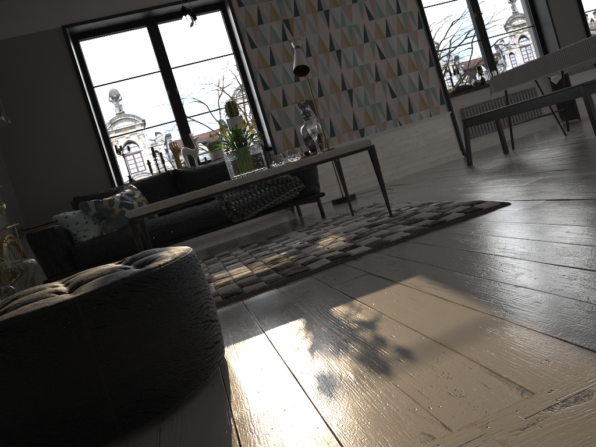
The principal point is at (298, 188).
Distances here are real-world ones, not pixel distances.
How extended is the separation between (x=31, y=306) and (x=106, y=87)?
3671 centimetres

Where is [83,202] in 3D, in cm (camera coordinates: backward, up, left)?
(-412, -11, 172)

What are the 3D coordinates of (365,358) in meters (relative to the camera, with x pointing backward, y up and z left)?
(-1.18, -0.39, -0.15)

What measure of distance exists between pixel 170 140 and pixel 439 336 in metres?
36.0

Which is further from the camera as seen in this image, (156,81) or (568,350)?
(156,81)

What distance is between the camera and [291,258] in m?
2.69

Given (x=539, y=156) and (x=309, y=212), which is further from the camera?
(x=309, y=212)

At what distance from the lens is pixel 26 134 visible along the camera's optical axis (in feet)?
17.5

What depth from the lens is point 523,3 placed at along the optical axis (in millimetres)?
7205

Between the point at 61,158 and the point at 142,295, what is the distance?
4.77m

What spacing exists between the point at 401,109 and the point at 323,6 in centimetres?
155

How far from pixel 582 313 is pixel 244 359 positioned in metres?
0.84

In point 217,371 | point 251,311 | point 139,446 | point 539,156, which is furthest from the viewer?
point 539,156

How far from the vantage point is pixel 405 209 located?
321 cm

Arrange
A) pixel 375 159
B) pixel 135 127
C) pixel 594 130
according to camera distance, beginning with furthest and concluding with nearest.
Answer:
pixel 135 127
pixel 594 130
pixel 375 159

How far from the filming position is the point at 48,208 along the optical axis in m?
5.36

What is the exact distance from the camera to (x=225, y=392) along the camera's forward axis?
4.03 ft

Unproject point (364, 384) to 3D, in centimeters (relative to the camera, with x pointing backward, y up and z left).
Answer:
(-105, -40, -13)

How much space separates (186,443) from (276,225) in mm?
3879

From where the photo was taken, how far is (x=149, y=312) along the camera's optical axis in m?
1.18

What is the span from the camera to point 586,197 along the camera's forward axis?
83.4 inches

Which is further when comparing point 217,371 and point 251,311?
point 251,311

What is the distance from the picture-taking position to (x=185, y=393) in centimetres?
121
